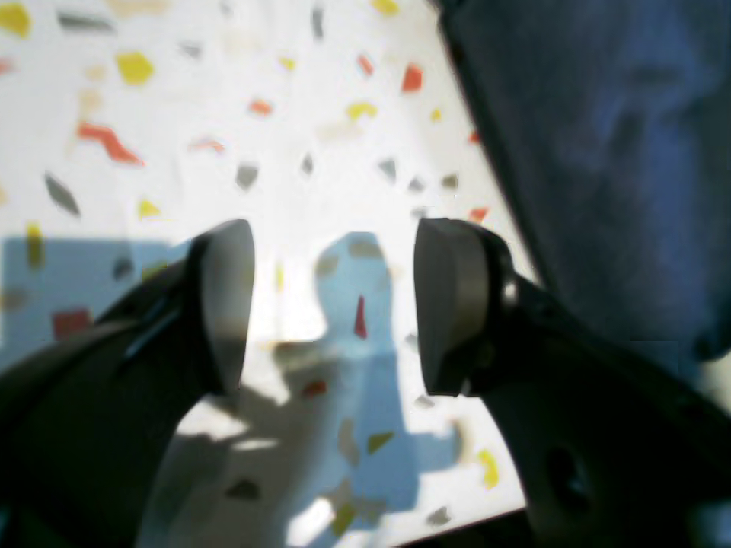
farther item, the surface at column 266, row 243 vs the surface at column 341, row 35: The surface at column 341, row 35.
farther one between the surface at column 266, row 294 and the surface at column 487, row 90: The surface at column 487, row 90.
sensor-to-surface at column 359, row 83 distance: 14.9 centimetres.
